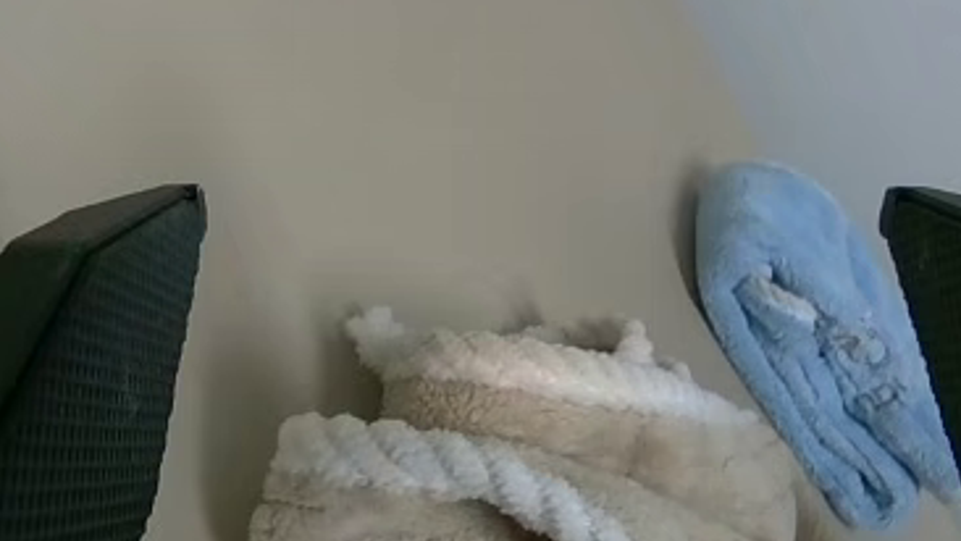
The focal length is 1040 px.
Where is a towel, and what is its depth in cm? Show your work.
Pixel: (812, 326)
Edges: (712, 177), (923, 485)
Apparent size = √((923 - 712)² + (485 - 177)²) = 373 px
True size ≈ 14.5 cm
Distance = focal length × true size / apparent size = 1040 × 14.5 / 373 = 40.4 cm
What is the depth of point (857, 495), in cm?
39.1
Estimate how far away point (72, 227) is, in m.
0.083
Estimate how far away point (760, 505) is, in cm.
25.5
